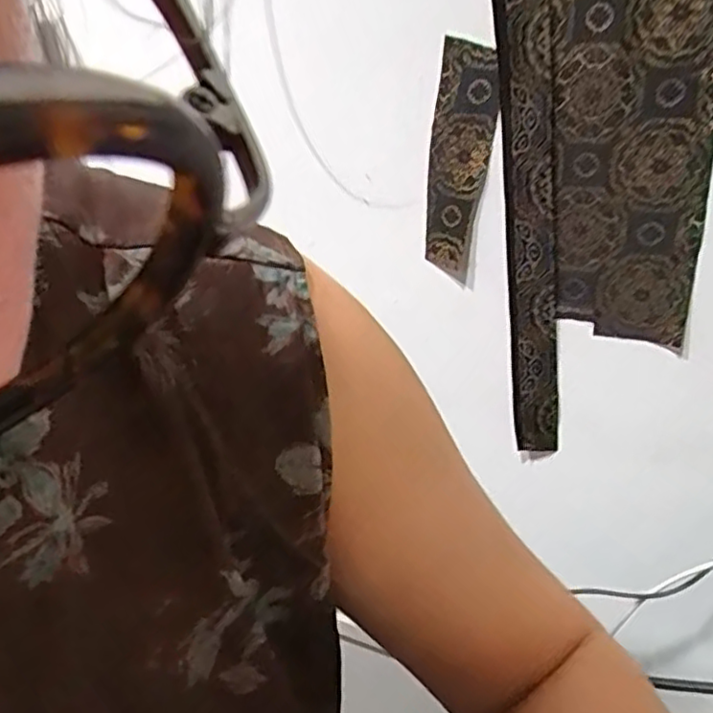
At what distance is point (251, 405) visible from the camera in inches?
8.88

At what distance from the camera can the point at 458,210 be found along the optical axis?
527 millimetres

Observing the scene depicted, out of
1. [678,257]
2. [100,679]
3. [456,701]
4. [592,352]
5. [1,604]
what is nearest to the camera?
[1,604]

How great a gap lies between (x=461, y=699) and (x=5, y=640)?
0.762ft

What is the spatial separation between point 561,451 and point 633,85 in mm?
298

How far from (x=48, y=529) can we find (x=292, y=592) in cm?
9.6

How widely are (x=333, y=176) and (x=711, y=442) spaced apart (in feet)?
1.229

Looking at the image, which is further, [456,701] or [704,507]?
[704,507]

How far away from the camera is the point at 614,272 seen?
503mm

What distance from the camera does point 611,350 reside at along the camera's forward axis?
521mm

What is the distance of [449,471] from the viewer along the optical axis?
310 millimetres

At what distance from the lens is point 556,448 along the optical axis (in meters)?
0.584

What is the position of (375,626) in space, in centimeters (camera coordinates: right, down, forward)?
(0.9, 13.7, 33.6)

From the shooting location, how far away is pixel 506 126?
0.492m

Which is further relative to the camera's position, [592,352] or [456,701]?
[592,352]

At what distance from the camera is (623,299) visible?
0.505 m

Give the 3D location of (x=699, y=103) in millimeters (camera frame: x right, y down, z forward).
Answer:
(231, -170, 446)

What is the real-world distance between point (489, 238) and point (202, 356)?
1.150 ft

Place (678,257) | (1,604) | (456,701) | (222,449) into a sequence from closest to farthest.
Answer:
(1,604), (222,449), (456,701), (678,257)

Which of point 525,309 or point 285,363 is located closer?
point 285,363

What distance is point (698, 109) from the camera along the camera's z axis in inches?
17.58

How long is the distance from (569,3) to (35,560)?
0.451 m

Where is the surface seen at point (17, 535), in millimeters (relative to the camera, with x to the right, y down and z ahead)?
(-90, 47, 176)
